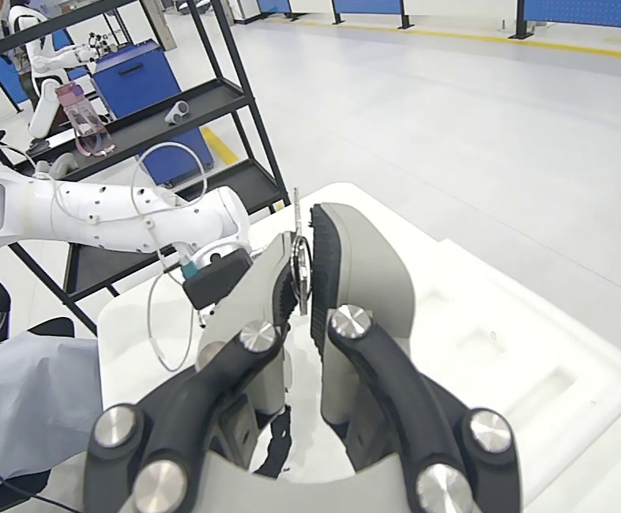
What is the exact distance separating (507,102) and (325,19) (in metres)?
3.883

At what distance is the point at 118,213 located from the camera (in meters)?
0.484

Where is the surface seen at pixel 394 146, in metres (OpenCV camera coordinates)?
(0.468, -0.621, 2.086)

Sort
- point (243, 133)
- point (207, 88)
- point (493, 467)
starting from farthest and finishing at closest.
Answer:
1. point (243, 133)
2. point (207, 88)
3. point (493, 467)

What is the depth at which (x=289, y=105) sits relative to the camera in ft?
9.664

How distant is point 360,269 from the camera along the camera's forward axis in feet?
0.325

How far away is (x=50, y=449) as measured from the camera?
693mm

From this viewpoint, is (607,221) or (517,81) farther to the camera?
(517,81)

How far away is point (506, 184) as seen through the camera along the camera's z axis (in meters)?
1.622

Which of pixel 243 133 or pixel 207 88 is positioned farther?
pixel 243 133

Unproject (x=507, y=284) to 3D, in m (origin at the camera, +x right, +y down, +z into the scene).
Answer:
(0.272, 0.040, 0.514)

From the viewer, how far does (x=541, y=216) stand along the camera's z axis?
143.0cm

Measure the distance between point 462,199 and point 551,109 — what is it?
0.951 m

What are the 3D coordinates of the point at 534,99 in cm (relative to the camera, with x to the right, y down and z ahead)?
(131.9, -92.1, 209.3)

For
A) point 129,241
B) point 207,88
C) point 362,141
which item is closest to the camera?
point 129,241

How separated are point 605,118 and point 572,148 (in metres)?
0.341

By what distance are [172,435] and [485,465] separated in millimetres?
56

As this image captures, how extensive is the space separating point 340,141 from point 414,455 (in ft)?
7.704

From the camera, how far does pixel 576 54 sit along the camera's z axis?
7.928ft

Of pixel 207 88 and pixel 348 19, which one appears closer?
pixel 207 88

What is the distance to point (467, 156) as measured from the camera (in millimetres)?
1855

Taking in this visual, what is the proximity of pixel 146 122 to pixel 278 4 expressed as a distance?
5.200 meters

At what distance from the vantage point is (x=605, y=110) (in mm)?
1846
